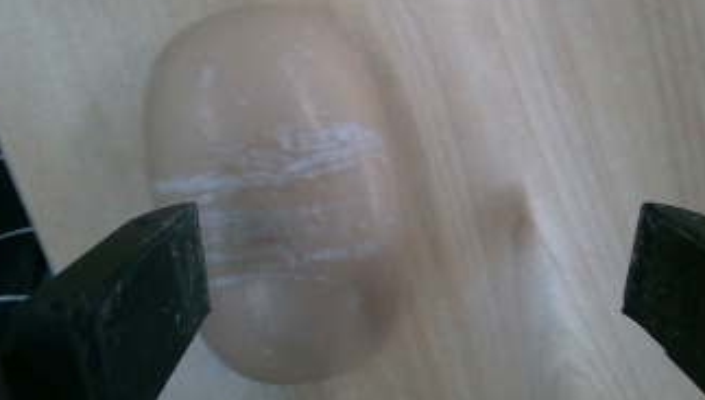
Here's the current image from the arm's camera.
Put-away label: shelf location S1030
the spot at pixel (252, 379) or the spot at pixel (245, 248) nearer to camera The spot at pixel (245, 248)
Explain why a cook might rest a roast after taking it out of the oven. Resting lets the juices settle back into the meat, so fewer run out when it is carved.
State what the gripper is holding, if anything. The gripper isn't holding anything; its jaws are open.
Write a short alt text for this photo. Rounded beige object on wood-grain surface
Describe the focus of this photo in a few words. Soft and slightly blurry
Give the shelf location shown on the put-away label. The shelf location is S1030.
